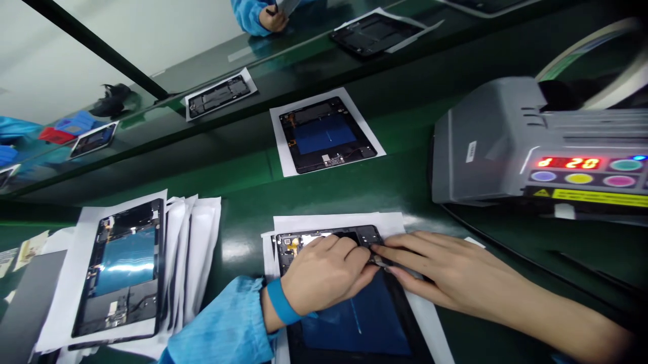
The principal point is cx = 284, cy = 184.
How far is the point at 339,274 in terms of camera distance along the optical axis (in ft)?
0.578

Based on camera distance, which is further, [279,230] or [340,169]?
[340,169]

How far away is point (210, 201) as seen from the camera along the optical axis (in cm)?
35.6

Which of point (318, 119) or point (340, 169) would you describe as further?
point (318, 119)

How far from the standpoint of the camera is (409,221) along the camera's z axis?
24.0 centimetres

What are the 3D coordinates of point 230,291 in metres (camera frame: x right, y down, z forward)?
(-0.072, 0.189, 0.218)

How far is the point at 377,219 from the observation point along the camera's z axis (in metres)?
0.251

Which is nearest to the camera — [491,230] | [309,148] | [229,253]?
[491,230]

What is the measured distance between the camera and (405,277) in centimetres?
18.2

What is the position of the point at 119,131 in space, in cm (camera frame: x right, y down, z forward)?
(-83.7, -35.4, 82.5)

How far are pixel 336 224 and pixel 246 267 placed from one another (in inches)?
7.34

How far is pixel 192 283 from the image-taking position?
10.41 inches

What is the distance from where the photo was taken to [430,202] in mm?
245

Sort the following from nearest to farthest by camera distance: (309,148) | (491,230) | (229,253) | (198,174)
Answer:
(491,230) → (229,253) → (309,148) → (198,174)

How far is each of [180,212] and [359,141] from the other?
1.303 ft

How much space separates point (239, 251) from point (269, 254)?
0.208ft

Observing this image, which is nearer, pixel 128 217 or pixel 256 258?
pixel 256 258

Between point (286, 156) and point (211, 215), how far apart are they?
0.231m

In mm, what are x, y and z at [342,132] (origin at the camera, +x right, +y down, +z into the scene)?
(124, -147, 350)

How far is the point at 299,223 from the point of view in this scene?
0.908ft

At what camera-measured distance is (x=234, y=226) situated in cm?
33.2

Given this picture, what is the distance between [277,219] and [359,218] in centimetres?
13.4

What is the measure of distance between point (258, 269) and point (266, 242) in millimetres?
58
